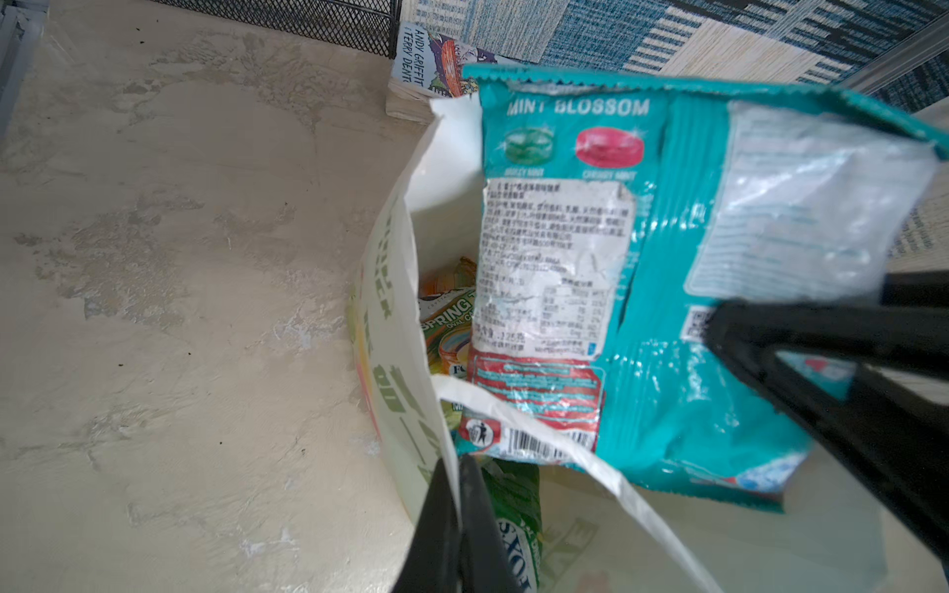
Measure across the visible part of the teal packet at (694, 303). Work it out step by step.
Physical size ≈ 13.1 cm
Endpoints: (682, 493), (709, 81)
Size in the image = √((709 − 682)² + (493 − 81)²) = 413 px
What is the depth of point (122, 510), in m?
0.251
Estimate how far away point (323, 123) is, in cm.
38.1
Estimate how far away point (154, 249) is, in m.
0.303
